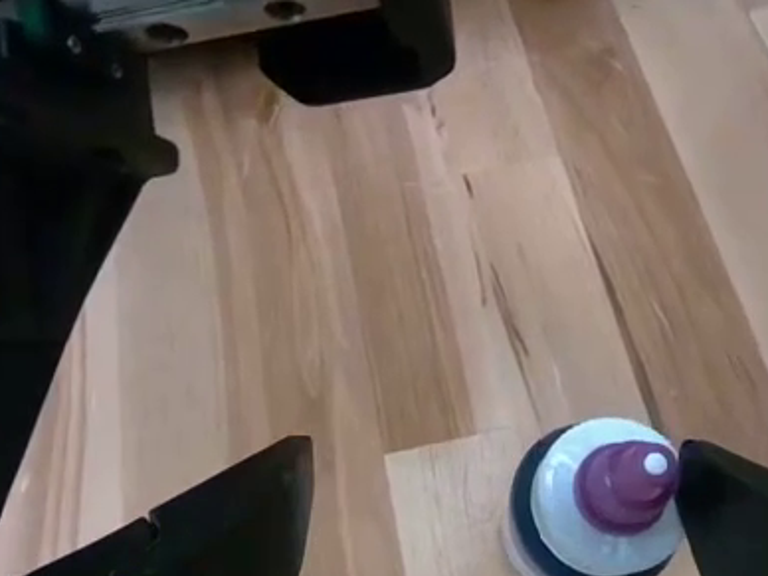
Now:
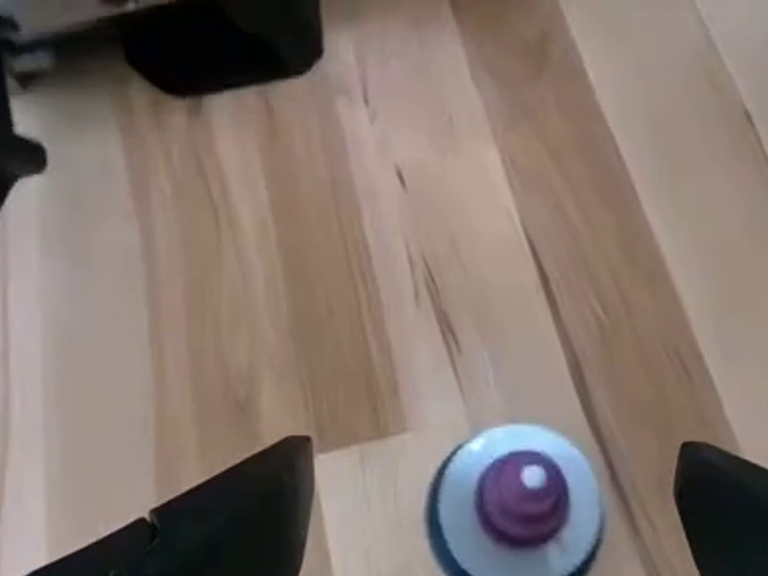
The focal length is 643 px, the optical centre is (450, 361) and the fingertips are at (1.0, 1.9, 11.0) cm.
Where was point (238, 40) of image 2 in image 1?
[382, 53]
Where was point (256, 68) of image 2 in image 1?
[393, 80]
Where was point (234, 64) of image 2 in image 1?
[362, 69]
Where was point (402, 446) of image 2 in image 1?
[472, 447]
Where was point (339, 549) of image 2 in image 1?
[409, 547]
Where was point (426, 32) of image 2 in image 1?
[491, 45]
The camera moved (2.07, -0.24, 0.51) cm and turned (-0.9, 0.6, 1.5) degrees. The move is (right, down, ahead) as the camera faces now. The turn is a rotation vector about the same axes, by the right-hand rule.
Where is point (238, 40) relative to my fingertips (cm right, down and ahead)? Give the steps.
Same point in image 1: (382, 53)
Lens distortion: small
With the camera's turn undone = (382, 53) rotated by (0.9, -0.6, -1.5) degrees = (366, 42)
Disparity in x = 366 - 238 = 128 px
Pixels from centre = 366 - 450 = -84 px
Depth = (focal length · move right - pixels from centre · move ahead) / disparity = (643 · 2.07 - (-84) · 0.51) / 128 = (1331.01 - (-42.84)) / 128 = 1373.85 / 128 = 10.7 cm
Right of the camera = (x - centre x) · depth / focal length = (238 - 450) · 10.7 / 643 = -3.5 cm
Down from the camera = (y - centre y) · depth / focal length = (40 - 361) · 10.7 / 643 = -5.3 cm
From the fingertips = (right, down, depth) - fingertips = (-3.5, -5.3, 10.7) - (1.0, 1.9, 11.0) = (-4.5, -7.2, -0.3) cm
Between the fingers? no
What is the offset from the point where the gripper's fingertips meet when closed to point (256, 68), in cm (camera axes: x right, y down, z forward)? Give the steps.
Same point in image 1: (393, 80)
Lens distortion: small
With the camera's turn undone = (393, 80) rotated by (0.9, -0.6, -1.5) degrees = (378, 69)
Disparity in x = 378 - 256 = 122 px
Pixels from centre = 378 - 450 = -72 px
Depth = (focal length · move right - pixels from centre · move ahead) / disparity = (643 · 2.07 - (-72) · 0.51) / 122 = (1331.01 - (-36.72)) / 122 = 1367.73 / 122 = 11.2 cm
Right of the camera = (x - centre x) · depth / focal length = (256 - 450) · 11.2 / 643 = -3.4 cm
Down from the camera = (y - centre y) · depth / focal length = (68 - 361) · 11.2 / 643 = -5.1 cm
From the fingertips = (right, down, depth) - fingertips = (-3.4, -5.1, 11.2) - (1.0, 1.9, 11.0) = (-4.4, -7.0, 0.2) cm
Between the fingers? no
